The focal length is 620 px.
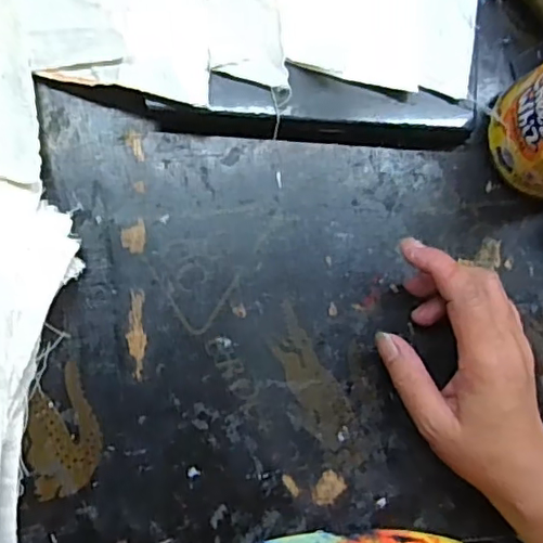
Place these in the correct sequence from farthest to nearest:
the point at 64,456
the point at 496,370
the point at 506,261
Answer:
the point at 506,261 > the point at 64,456 > the point at 496,370

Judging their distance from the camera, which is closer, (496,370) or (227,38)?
(496,370)

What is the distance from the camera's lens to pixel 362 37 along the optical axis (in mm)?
372

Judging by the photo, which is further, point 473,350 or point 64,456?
point 64,456

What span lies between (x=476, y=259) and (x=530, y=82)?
0.109 m

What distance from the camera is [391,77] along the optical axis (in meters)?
0.373

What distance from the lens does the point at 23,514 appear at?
1.158ft

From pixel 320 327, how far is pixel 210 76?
16.0 centimetres

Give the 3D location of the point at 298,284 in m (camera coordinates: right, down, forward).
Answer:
(0.018, 0.009, 0.384)

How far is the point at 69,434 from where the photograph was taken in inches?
14.28

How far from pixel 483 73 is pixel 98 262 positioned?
0.273 m

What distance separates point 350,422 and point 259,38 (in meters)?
0.231

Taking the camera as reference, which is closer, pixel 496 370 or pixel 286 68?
pixel 496 370

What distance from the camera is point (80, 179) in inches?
14.86

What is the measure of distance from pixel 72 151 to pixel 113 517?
217 mm

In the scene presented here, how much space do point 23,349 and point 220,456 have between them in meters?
0.128

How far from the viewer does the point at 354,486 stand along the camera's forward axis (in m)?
0.373

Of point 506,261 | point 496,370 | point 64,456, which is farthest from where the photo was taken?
point 506,261

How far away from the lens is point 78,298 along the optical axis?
37.1cm

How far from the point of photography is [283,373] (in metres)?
0.377

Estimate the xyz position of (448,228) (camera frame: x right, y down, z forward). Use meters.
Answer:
(0.114, -0.027, 0.397)

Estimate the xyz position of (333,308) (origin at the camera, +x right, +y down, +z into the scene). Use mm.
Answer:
(39, 24, 384)

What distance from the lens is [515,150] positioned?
0.367 metres
